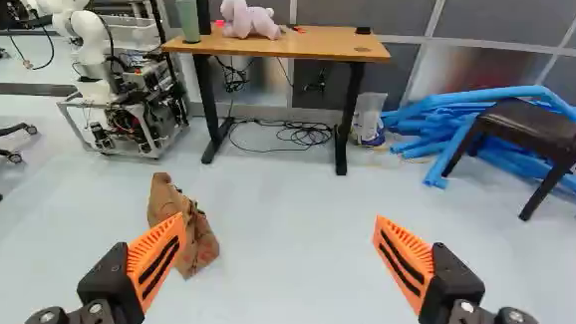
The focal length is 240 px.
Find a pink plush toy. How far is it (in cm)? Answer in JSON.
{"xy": [247, 19], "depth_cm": 113.1}
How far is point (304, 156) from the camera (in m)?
1.633
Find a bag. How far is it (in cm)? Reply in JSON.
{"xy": [199, 241], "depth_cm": 91.7}
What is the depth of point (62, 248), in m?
1.090
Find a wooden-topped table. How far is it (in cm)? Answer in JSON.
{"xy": [326, 45], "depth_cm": 116.0}
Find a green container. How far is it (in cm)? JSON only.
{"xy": [187, 21], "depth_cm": 107.1}
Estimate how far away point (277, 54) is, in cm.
105.6
